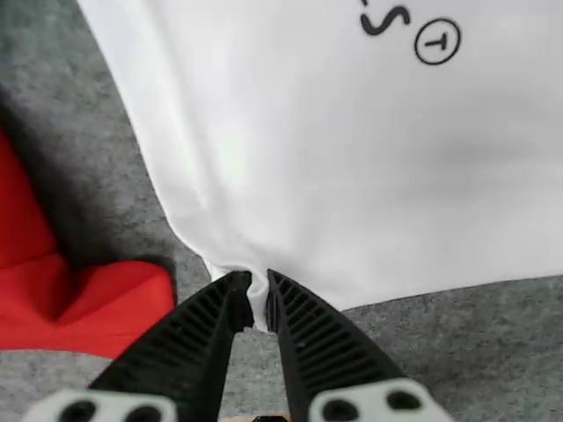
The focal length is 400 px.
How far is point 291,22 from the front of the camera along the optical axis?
0.351 ft

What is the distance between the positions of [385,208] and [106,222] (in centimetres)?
9.6

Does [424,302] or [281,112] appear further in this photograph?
[424,302]

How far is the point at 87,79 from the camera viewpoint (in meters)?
0.114

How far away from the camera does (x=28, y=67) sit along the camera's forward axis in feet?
0.368

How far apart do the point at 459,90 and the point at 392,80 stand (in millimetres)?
20

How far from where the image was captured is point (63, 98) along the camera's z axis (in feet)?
0.384

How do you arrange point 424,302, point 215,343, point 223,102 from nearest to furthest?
point 215,343 < point 223,102 < point 424,302

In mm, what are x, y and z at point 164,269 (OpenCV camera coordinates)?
(-39, 23, 147)

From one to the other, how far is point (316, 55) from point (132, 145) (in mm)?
62

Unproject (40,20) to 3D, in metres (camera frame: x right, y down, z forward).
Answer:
(-0.062, -0.049, 0.106)

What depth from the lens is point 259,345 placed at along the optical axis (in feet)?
0.567

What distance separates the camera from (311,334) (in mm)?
95

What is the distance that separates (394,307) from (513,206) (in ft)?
0.193

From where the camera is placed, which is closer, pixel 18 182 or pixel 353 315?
pixel 18 182

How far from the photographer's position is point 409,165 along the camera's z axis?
0.126 meters

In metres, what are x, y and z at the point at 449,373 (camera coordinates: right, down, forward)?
(0.081, 0.076, 0.185)

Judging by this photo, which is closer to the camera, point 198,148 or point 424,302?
point 198,148

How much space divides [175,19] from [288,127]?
4.2 centimetres

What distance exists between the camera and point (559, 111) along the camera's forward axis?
11.6cm

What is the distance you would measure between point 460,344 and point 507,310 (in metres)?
0.024

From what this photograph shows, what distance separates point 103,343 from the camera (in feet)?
0.469

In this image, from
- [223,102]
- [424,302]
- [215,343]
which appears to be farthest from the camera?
[424,302]
